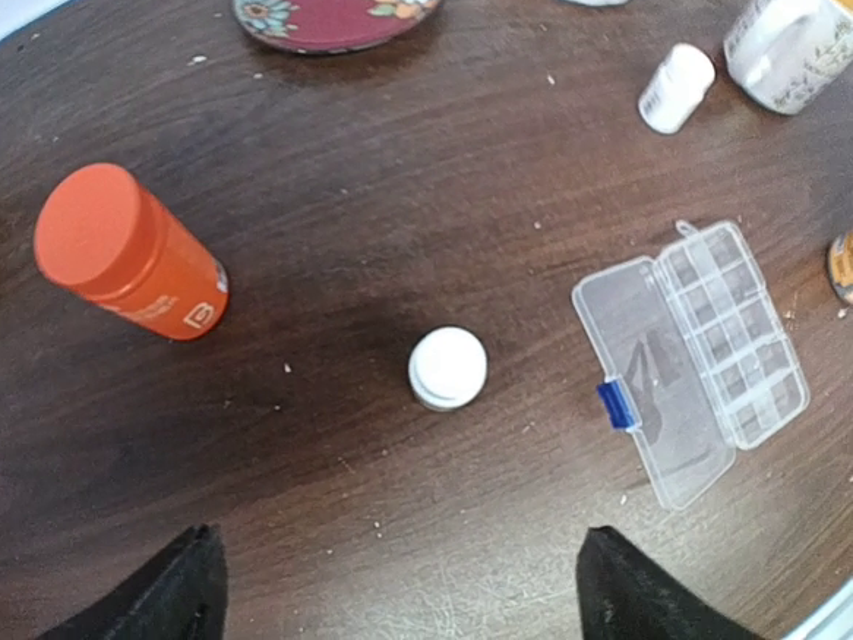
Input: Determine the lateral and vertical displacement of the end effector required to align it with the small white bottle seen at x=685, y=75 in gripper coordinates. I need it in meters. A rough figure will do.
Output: right 0.17 m and up 0.11 m
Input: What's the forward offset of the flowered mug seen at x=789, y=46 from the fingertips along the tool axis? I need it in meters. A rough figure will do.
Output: approximately 0.23 m
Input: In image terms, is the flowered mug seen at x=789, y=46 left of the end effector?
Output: no
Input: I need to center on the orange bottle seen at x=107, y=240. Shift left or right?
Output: left
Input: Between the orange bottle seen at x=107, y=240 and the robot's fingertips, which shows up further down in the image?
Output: the robot's fingertips
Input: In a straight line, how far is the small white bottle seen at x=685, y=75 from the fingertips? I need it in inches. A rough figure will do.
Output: approximately 12 in
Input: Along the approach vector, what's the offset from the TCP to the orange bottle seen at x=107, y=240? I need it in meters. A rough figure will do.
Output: approximately 0.09 m
